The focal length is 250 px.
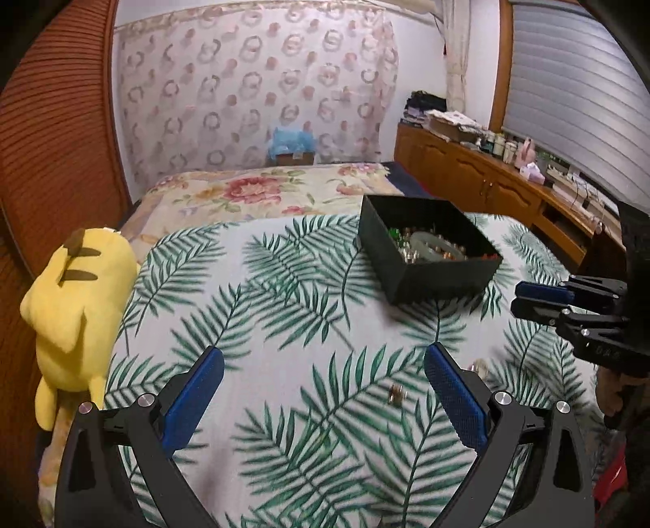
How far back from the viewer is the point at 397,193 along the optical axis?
115.9cm

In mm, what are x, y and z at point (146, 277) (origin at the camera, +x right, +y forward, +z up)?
(-211, 241, -1)

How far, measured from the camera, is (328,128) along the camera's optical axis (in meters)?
1.85

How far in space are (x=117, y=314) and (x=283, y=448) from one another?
47.1cm

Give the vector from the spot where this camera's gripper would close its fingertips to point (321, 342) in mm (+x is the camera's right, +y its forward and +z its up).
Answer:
(-2, 74, -20)

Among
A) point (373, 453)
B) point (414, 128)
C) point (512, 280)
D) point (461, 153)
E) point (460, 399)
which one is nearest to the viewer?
point (460, 399)

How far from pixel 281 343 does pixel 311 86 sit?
2.10 m

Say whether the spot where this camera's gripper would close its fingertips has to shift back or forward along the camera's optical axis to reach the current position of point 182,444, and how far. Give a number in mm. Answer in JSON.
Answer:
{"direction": "back", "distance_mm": 71}

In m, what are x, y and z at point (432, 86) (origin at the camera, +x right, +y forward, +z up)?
(0.997, 1.657, 1.763)

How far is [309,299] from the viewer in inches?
9.35

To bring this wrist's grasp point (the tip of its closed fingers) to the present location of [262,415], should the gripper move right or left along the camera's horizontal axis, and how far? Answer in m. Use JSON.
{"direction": "left", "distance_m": 0.044}

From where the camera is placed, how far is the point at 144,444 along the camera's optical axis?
0.141 ft

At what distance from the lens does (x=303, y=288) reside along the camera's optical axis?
247mm

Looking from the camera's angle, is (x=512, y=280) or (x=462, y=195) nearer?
(x=512, y=280)

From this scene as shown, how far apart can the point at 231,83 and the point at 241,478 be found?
213.5 cm

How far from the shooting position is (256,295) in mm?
236

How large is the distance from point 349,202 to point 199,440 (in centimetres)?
101.6

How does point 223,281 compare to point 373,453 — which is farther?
point 223,281

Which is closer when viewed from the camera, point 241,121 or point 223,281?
point 223,281

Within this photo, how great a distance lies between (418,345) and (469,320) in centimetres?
7.3

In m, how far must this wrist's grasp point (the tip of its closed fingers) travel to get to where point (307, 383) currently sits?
0.07

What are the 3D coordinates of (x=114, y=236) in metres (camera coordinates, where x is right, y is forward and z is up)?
(-0.503, 0.433, 0.097)

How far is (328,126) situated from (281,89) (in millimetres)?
517

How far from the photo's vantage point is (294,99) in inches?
64.11

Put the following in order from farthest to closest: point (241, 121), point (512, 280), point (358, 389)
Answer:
point (241, 121) → point (512, 280) → point (358, 389)

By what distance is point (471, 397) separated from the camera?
0.227 ft

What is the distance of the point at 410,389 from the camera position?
0.17 meters
